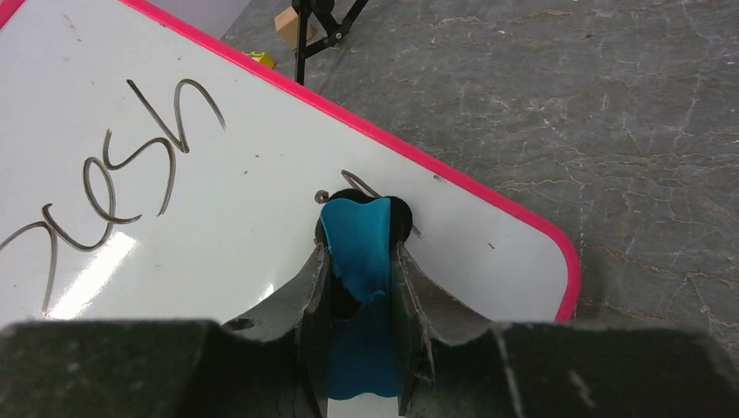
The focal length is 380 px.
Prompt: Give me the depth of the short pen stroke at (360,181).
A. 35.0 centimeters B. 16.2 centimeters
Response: B. 16.2 centimeters

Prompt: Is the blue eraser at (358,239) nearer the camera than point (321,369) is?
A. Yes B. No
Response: B. No

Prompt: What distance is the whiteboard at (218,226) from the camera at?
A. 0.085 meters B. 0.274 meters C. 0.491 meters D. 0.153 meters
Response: D. 0.153 meters

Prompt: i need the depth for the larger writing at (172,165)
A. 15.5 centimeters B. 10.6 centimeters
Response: A. 15.5 centimeters

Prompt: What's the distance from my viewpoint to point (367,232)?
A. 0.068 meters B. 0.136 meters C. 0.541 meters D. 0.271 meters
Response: B. 0.136 meters

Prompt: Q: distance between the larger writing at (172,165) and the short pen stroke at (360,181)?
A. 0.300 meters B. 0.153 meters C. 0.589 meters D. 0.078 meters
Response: D. 0.078 meters

